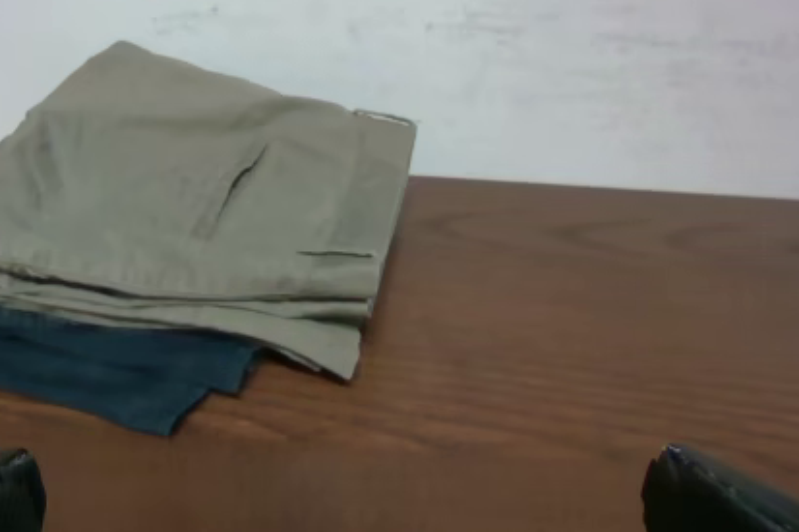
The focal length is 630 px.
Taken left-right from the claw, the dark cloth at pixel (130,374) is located 11.3 centimetres to the left.
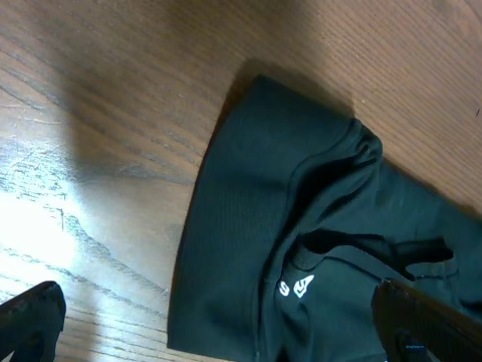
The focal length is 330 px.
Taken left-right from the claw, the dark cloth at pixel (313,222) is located 6.1 centimetres to the right.
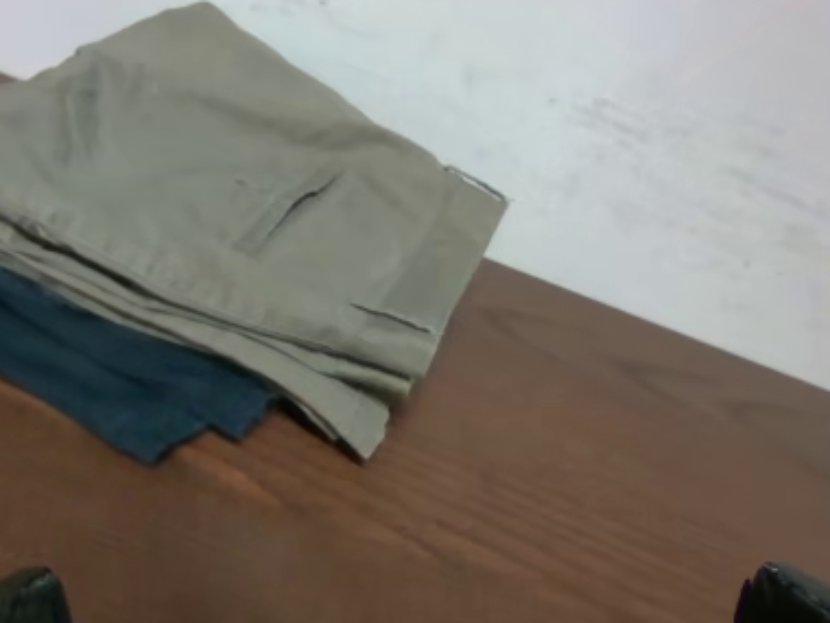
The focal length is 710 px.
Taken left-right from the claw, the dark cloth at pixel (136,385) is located 12.1 centimetres to the left.
